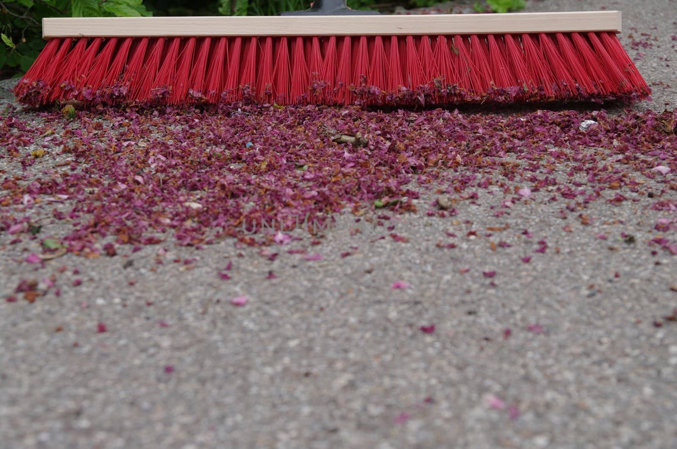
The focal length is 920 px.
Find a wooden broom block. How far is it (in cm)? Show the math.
Location: (331, 27)
Edges: (42, 27), (619, 23)
Size in pixels = sqrt((619 - 42)**2 + (27 - 23)**2) = 577 px
Real size ~ 60.0 cm
Depth = focal length * real size / size in pixels = 920 * 60.0 / 577 = 95.7 cm
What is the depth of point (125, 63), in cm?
95.9
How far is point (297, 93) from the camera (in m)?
0.952
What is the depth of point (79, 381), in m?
0.604
